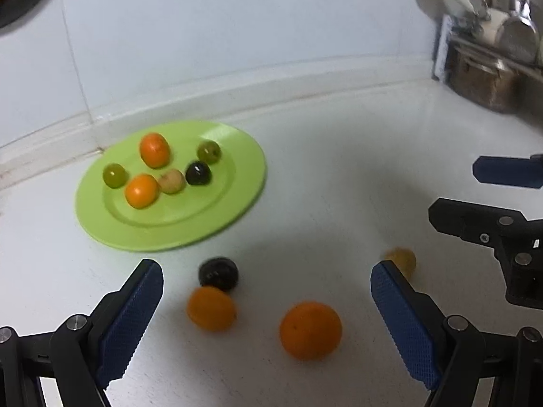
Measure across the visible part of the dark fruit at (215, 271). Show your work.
Physical size ≈ 3.0 cm
Opposite edges: (199, 268), (238, 277)
Apparent size = √((238 - 199)² + (277 - 268)²) = 40 px
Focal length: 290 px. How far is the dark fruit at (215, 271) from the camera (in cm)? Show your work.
Distance = focal length × physical size / apparent size = 290 × 3.0 / 40 = 21.8 cm
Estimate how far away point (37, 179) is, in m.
0.341
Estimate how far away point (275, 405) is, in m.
0.147
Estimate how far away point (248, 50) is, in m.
0.414
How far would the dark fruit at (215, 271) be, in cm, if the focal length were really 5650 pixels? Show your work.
Distance = focal length × physical size / apparent size = 5650 × 3.0 / 40 = 423.8 cm
